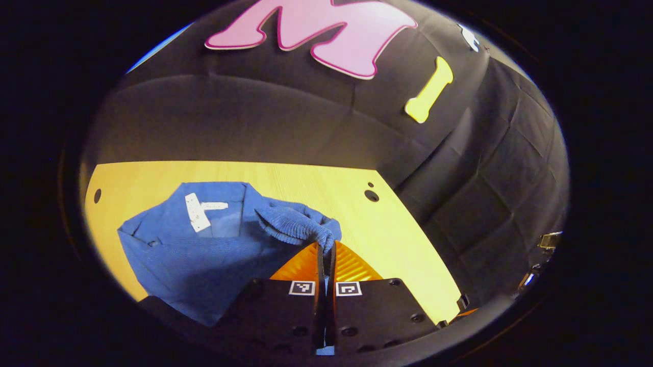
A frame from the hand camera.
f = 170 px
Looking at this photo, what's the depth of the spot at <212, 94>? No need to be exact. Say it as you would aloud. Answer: one hundred eighty-six millimetres
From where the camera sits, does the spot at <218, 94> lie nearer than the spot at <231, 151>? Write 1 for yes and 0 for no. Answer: 1
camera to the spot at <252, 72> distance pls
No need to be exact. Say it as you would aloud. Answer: one hundred seventy-one millimetres
